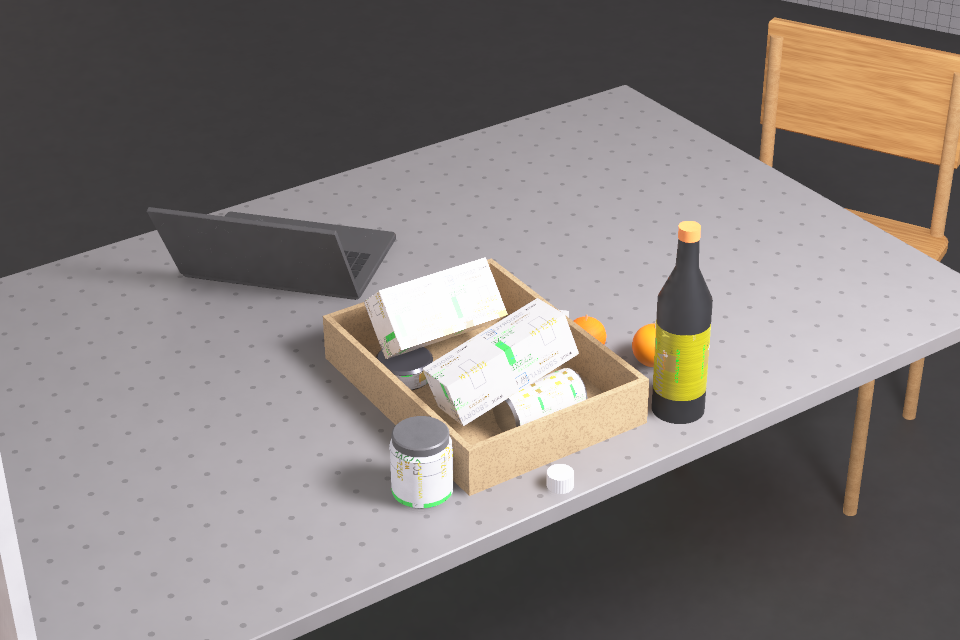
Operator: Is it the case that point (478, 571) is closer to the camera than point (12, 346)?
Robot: No
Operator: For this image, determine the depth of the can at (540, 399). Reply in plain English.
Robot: 2.43 meters from the camera.
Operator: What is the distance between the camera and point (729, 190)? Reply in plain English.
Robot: I'd say 3.06 meters.
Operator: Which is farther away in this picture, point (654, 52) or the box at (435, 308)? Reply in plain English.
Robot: Point (654, 52) is the farther one.
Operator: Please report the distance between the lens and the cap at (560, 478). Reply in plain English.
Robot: Roughly 2.34 meters from the viewpoint.
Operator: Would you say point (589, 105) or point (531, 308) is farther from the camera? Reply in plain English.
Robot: Point (589, 105) is farther.
